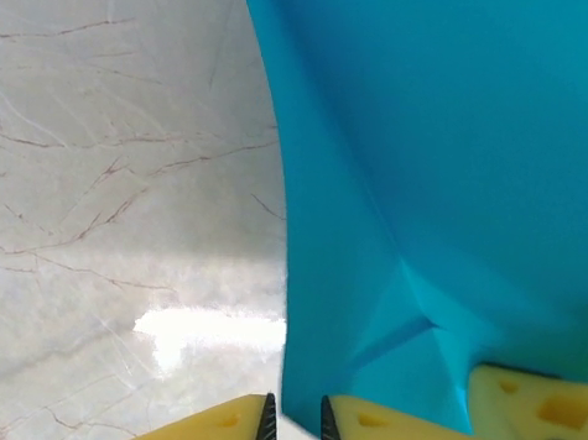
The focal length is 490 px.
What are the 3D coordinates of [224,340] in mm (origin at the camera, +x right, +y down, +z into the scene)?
(-19, 33, 132)

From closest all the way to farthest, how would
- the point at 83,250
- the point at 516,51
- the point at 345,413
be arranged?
the point at 345,413
the point at 516,51
the point at 83,250

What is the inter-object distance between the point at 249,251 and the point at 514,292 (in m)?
0.07

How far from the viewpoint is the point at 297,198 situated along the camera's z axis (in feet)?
0.39

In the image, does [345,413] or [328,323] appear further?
[328,323]

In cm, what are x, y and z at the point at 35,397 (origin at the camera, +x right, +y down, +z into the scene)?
(-7.3, 5.0, 13.4)

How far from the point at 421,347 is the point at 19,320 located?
10.6 centimetres

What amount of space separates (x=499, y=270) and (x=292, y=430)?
0.247 feet

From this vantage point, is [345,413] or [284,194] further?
[284,194]

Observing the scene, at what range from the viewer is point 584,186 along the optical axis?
10.8 cm

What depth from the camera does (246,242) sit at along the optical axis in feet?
0.41

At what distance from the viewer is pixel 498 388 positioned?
0.11 m

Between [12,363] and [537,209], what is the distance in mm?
141

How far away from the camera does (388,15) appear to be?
0.336ft

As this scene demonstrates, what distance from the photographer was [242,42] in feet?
0.36

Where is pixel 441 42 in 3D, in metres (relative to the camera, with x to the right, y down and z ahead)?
(0.031, -0.037, 0.103)

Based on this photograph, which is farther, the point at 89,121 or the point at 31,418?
the point at 31,418

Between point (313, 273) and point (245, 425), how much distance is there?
4.8 centimetres

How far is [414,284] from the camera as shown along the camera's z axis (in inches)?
4.85

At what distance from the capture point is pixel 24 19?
10.6 cm

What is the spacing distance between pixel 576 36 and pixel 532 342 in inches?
2.74

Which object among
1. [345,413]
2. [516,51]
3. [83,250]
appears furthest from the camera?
[83,250]

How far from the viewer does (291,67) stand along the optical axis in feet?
0.36
